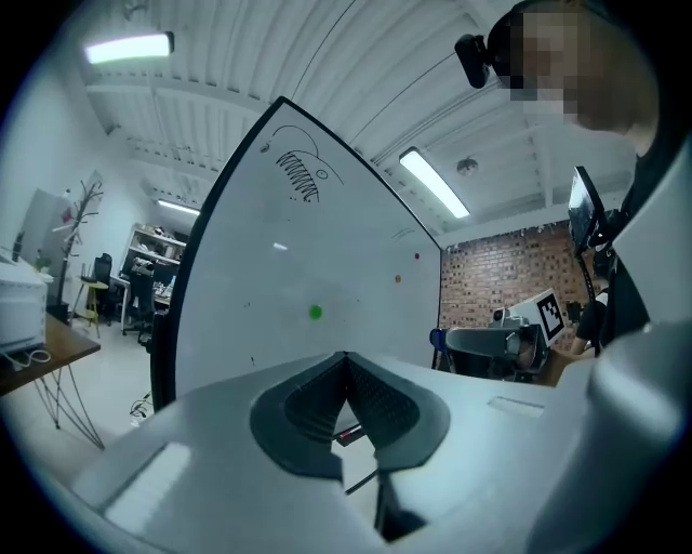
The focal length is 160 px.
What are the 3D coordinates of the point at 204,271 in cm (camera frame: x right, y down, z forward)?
(-22.6, -0.6, 21.2)

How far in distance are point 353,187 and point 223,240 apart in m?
0.382

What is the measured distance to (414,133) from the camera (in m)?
1.247

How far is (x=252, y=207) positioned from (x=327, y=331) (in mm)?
308

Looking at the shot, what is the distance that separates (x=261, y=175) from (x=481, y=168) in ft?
7.470

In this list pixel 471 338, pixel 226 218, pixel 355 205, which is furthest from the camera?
pixel 355 205

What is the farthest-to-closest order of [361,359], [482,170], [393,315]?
1. [482,170]
2. [393,315]
3. [361,359]

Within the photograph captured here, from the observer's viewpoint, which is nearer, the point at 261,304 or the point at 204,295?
the point at 204,295

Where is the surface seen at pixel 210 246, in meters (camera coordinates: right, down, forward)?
(-0.222, -0.047, 0.219)

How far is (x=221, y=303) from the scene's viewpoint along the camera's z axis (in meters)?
0.227

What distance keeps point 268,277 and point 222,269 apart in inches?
3.25

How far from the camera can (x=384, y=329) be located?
1.741ft

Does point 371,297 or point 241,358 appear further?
point 371,297

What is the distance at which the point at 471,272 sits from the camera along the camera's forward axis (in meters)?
2.071

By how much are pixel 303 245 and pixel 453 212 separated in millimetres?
2078

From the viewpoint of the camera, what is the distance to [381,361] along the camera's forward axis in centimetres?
9.0

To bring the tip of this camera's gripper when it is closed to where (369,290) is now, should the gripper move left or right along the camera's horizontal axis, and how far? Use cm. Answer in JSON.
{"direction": "right", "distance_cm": 5.9}

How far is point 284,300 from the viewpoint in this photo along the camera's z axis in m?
0.306

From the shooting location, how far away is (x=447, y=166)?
1.514 meters

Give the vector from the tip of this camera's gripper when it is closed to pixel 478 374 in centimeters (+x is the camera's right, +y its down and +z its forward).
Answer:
(17.3, 8.4, 5.8)

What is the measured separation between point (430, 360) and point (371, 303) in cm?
73.3

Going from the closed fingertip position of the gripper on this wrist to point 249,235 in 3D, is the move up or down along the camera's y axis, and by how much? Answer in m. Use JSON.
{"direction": "up", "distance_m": 0.125}

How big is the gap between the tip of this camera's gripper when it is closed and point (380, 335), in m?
0.438

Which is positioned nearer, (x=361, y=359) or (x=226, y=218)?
(x=361, y=359)

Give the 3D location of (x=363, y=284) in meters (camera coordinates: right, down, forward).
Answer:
(0.049, 0.026, 0.468)

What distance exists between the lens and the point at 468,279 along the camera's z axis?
2089mm

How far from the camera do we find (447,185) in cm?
134.9
